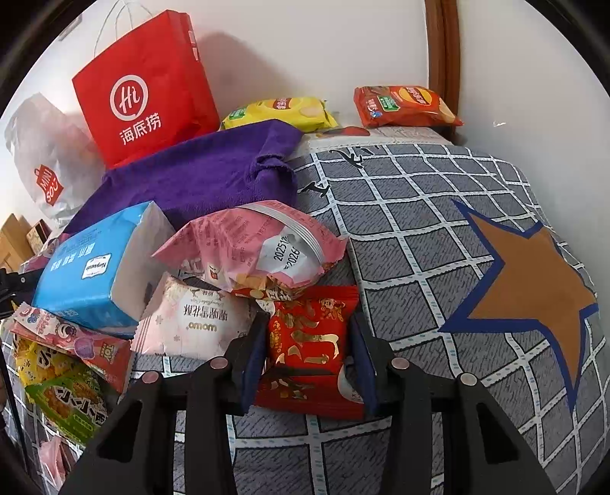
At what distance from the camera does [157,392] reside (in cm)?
5.6

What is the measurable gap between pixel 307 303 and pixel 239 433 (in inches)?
3.01

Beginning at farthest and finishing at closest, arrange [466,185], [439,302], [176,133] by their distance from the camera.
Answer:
[176,133] > [466,185] > [439,302]

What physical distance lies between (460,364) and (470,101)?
49.0 centimetres

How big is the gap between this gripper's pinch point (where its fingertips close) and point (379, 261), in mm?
58

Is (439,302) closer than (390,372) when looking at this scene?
No

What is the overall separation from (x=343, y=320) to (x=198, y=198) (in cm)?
19.6

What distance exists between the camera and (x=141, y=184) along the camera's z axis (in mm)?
295

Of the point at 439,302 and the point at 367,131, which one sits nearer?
the point at 439,302

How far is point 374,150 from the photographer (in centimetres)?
24.1

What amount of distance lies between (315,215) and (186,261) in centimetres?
10.6

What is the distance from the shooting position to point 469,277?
0.13 meters

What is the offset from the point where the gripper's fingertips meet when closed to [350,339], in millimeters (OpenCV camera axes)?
(18, 1, -25)

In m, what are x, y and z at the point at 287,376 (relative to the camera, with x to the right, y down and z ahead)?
(-0.010, 0.051, 0.092)

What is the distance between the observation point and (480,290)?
118mm

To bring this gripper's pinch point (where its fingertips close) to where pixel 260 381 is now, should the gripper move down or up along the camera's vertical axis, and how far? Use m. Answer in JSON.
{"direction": "down", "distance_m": 0.018}

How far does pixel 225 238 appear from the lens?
10.1 centimetres

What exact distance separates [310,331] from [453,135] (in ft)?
1.74

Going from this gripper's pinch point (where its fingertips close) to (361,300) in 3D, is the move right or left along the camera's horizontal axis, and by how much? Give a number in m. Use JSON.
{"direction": "right", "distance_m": 0.027}

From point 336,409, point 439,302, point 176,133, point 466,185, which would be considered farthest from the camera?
point 176,133

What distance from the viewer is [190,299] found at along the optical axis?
0.11m

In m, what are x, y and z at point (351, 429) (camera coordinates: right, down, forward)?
(0.019, 0.078, 0.086)

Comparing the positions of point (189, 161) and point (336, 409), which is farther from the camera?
point (189, 161)

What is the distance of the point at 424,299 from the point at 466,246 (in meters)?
0.06

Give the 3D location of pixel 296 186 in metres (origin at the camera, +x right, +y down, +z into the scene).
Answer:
(-0.012, -0.064, 0.198)

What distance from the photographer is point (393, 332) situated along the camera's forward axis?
112 millimetres

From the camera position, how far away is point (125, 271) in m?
0.10
